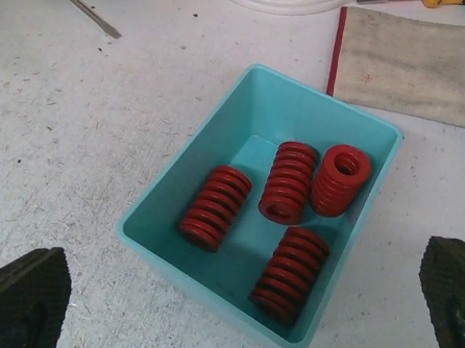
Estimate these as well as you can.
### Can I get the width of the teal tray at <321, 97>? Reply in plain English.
My estimate is 0.107 m.

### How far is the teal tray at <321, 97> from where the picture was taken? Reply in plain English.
0.263 m, roughly.

